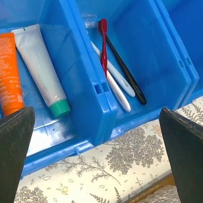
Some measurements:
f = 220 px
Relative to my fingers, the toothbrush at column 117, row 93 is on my right.
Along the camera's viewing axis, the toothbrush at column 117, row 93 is fifteen inches out.
